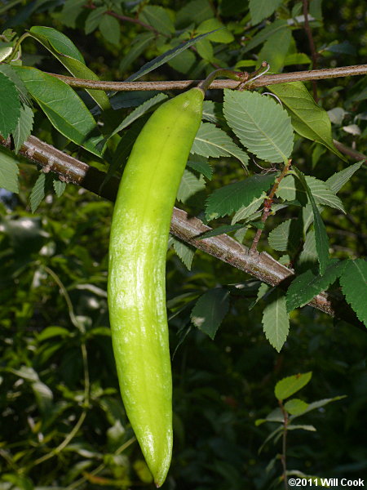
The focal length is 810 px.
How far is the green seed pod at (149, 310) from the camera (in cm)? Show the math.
Edges: (191, 89), (156, 486)
Physical span ~ 11.9 cm
Span in pixels = sqrt((191 - 156)**2 + (486 - 89)**2) = 399 px
Depth = focal length * physical span / span in pixels = 810 * 11.9 / 399 = 24.2 cm
